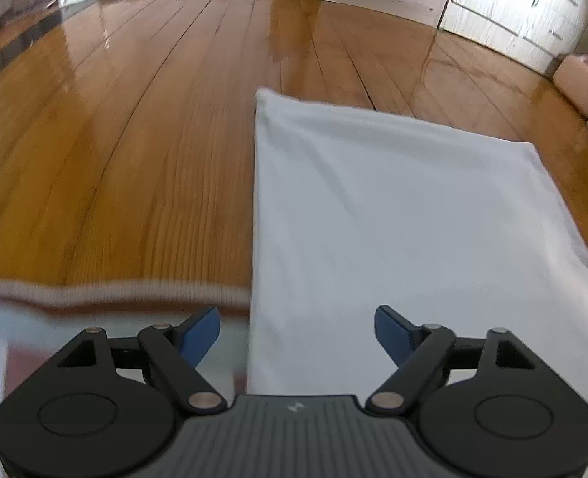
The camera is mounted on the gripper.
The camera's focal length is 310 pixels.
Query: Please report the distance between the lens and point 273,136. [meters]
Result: 0.34
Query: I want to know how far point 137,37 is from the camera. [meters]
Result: 0.49
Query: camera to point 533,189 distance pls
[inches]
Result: 15
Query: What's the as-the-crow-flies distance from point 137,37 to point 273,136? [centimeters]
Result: 46
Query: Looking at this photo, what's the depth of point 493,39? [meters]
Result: 0.87
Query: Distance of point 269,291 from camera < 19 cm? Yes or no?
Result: No.
